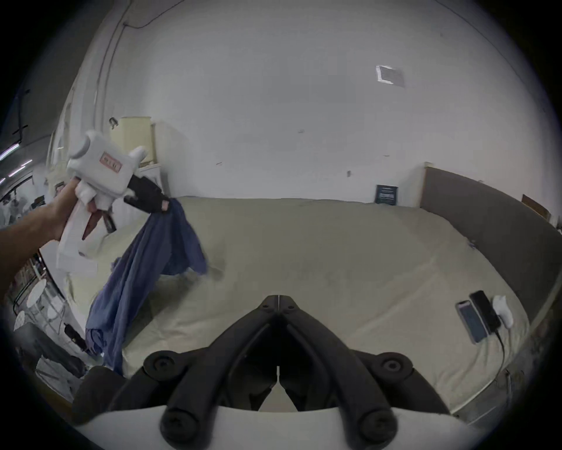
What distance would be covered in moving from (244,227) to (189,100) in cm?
127.6

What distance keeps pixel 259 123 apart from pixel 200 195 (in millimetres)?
799

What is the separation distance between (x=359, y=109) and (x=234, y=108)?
2.915ft

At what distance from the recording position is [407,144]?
868 millimetres

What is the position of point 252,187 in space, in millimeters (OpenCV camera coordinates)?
(-221, -288, 1236)

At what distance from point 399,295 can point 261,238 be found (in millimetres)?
495

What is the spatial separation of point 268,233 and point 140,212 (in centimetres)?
114.7

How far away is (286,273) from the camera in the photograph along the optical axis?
444 millimetres

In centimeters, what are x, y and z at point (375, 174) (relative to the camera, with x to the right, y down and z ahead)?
(67.0, -35.9, 101.9)

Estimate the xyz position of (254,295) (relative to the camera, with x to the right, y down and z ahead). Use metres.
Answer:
(-0.065, 0.168, 0.374)

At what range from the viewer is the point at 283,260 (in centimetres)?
49.6

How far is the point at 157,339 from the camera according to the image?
0.760 ft

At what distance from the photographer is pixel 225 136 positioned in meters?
1.112

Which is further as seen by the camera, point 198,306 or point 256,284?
point 256,284

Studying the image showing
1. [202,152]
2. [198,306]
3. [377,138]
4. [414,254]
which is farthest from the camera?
[202,152]

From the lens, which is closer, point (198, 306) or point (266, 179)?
point (198, 306)

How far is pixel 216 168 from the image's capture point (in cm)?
122.8

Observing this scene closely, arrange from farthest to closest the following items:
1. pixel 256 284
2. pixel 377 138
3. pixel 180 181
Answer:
pixel 180 181, pixel 377 138, pixel 256 284

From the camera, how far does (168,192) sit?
142.0 cm

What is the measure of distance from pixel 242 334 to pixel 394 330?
1.196ft

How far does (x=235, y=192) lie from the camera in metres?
1.276

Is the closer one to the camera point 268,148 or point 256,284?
point 256,284

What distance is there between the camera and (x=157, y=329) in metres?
0.255
